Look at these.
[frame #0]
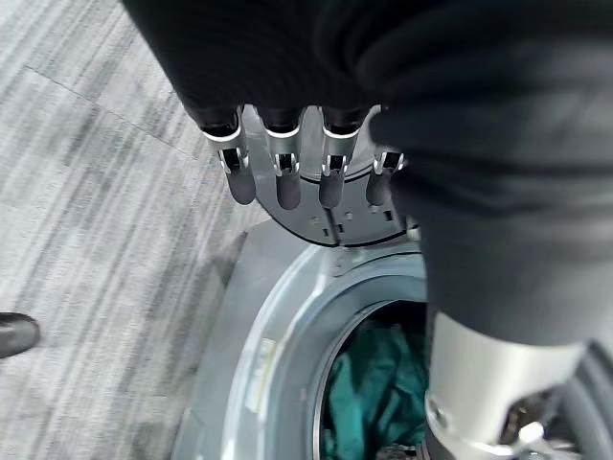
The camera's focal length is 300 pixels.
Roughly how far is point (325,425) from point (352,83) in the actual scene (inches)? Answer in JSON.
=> {"estimate_in": 16.9}
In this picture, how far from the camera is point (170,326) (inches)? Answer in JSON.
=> {"estimate_in": 22.7}
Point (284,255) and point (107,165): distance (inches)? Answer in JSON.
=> {"estimate_in": 14.0}
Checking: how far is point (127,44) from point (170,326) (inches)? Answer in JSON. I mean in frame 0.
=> {"estimate_in": 21.3}
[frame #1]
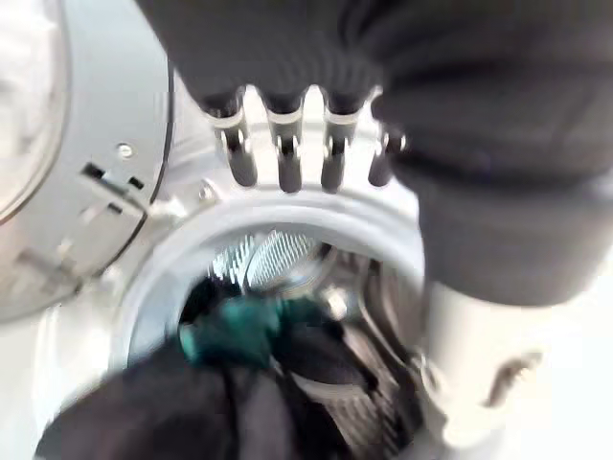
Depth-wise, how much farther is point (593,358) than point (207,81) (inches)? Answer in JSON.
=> {"estimate_in": 4.7}
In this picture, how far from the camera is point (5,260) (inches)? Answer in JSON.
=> {"estimate_in": 7.8}
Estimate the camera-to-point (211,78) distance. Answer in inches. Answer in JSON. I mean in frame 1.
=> {"estimate_in": 3.0}
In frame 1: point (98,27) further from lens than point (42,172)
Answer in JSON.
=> {"estimate": false}
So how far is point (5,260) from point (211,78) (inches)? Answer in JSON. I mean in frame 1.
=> {"estimate_in": 8.8}
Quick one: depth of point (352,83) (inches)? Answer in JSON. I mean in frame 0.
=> {"estimate_in": 2.6}
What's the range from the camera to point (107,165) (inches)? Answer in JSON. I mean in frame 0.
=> {"estimate_in": 21.0}
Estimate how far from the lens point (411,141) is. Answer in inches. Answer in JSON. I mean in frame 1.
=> {"estimate_in": 2.5}
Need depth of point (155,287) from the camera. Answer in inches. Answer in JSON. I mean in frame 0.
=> {"estimate_in": 22.3}
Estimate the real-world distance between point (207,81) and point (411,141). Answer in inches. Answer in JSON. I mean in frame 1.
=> {"estimate_in": 2.1}
